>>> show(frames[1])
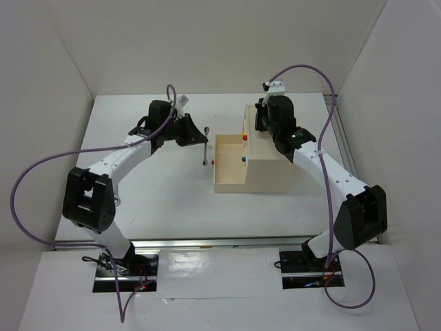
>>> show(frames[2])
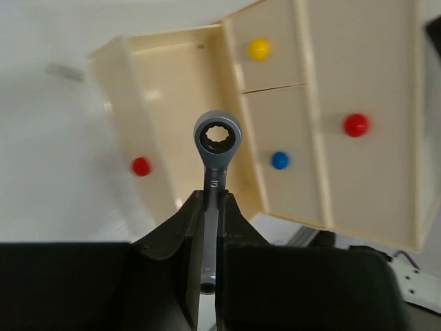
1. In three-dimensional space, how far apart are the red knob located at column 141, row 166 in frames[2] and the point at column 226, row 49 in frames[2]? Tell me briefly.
14.7 cm or so.
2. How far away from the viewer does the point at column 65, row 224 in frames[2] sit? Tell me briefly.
I'd estimate 25.2 cm.
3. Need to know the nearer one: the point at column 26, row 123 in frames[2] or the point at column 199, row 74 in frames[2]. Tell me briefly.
Closer: the point at column 26, row 123 in frames[2]
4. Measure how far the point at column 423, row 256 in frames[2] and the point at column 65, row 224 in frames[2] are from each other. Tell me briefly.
It's about 86.0 cm.
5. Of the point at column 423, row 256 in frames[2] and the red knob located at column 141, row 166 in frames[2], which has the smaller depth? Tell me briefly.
Should be the red knob located at column 141, row 166 in frames[2].
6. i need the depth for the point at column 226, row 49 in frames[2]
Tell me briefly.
I'd say 27.8 cm.
